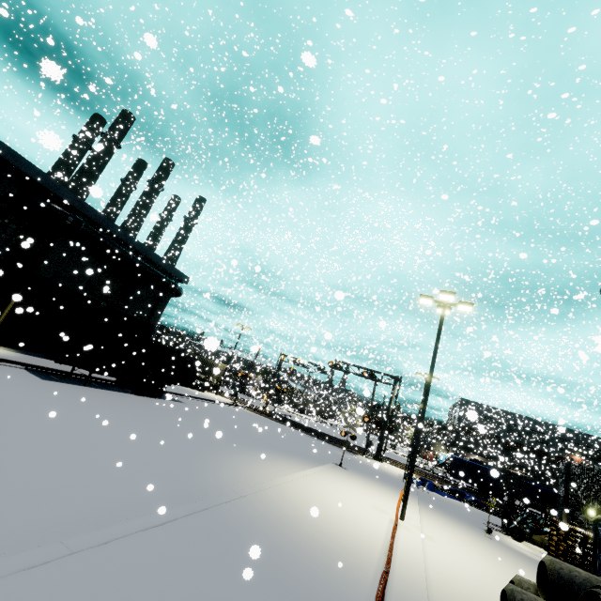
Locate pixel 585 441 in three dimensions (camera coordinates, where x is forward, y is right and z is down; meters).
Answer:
(57.22, 54.27, 26.91)

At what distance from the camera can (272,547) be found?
6.51 metres

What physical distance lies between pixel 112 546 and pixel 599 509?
73.6ft

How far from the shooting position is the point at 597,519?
40.0ft

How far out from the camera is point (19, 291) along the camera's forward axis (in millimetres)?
19312

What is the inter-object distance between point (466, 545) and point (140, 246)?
28.3m

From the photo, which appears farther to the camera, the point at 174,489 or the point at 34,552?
the point at 174,489

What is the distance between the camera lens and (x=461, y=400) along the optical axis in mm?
66188

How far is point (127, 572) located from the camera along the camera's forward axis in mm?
4363

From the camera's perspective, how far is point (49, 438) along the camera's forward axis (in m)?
8.66

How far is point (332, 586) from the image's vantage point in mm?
5855

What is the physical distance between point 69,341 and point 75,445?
9.63 m

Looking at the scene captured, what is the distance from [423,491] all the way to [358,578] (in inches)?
787

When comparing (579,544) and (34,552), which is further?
(579,544)

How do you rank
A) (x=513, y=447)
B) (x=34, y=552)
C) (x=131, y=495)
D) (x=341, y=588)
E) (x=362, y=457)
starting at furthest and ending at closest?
(x=513, y=447), (x=362, y=457), (x=131, y=495), (x=341, y=588), (x=34, y=552)

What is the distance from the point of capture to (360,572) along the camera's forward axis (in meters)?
6.78

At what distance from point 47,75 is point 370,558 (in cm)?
1072

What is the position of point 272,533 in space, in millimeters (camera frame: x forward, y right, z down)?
(7105, -655, 5518)

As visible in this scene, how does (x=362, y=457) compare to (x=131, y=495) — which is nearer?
(x=131, y=495)

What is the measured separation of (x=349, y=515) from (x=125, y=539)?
26.2 feet

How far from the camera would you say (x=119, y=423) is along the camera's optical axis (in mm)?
12492

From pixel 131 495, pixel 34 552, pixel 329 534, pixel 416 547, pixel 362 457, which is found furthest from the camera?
pixel 362 457

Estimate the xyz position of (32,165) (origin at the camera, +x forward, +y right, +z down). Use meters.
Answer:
(18.12, -16.17, -8.13)
